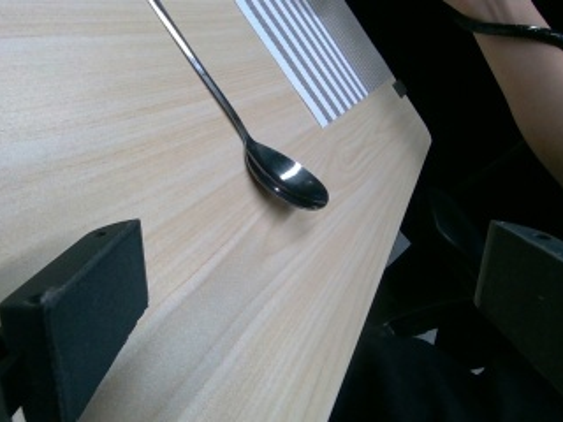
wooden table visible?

yes

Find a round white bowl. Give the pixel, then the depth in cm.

I can't spot any round white bowl.

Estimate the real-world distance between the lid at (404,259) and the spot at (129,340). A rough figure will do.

I can't find the lid in this picture.

